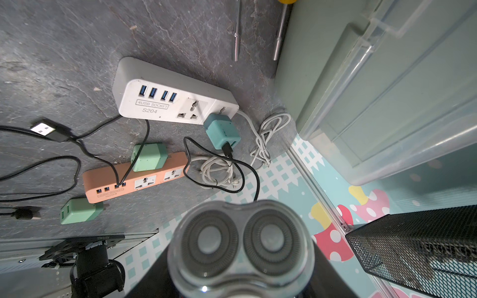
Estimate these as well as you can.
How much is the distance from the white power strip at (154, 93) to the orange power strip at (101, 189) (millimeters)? I get 184 millimeters.
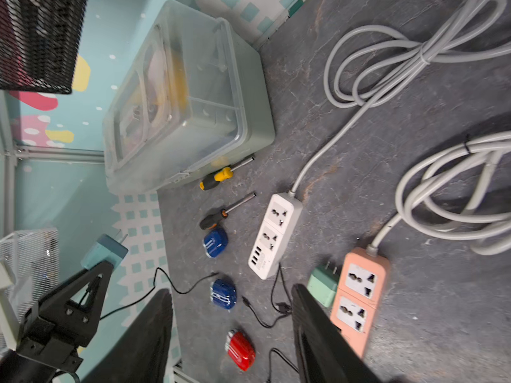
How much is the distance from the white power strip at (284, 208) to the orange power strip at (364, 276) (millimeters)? I get 147 millimeters.
